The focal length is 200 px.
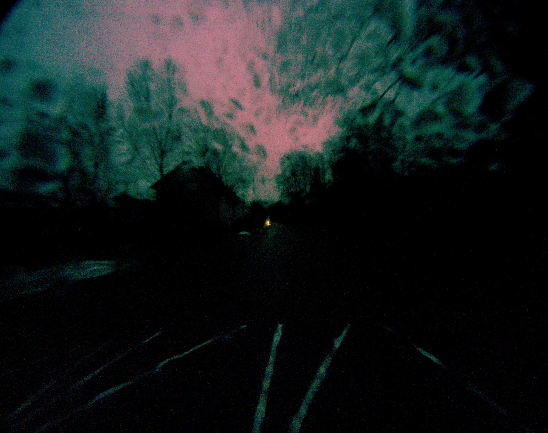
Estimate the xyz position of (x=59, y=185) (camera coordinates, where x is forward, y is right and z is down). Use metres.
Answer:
(21.93, -22.76, -3.26)

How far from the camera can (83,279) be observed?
592cm

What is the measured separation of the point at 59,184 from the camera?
21.9 metres

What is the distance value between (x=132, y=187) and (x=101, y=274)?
1819 cm

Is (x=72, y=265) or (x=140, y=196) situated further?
(x=140, y=196)

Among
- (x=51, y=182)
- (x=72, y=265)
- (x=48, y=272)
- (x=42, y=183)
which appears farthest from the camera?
(x=51, y=182)

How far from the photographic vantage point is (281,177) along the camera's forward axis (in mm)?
67878

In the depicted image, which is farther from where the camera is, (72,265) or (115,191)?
(115,191)

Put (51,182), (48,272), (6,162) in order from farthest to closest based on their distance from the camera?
1. (51,182)
2. (6,162)
3. (48,272)

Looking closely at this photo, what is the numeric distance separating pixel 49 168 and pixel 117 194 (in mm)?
5398

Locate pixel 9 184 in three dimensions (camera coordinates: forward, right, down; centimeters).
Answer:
(1840, -2337, -278)

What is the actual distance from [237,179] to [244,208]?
22.5 m

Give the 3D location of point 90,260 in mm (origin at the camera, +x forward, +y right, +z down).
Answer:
(9653, -8717, 2068)

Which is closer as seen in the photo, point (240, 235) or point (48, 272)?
point (48, 272)

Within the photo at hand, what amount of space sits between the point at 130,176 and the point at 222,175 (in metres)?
11.1

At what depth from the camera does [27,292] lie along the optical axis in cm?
488

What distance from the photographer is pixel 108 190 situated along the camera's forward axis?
71.6 ft

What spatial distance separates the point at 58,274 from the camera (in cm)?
665

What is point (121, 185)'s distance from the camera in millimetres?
22322

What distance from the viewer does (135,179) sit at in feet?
78.7

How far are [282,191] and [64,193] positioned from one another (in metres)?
43.1

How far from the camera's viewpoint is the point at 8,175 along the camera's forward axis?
18.2 meters

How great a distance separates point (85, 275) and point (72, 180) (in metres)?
22.0
